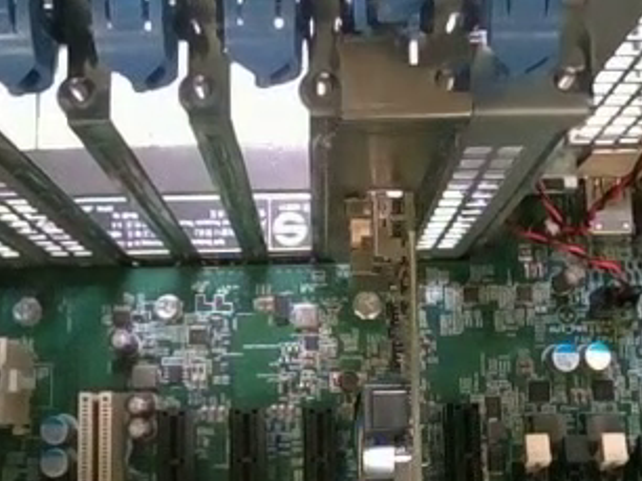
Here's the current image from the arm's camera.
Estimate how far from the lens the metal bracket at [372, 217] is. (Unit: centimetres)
19.2 centimetres
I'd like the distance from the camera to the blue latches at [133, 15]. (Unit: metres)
0.127 metres
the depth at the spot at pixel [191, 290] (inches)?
9.7 inches
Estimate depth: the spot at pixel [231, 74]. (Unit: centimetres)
14.0 centimetres
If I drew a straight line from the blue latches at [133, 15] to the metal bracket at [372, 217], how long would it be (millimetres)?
81 millimetres
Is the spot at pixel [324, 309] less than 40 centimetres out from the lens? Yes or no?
Yes
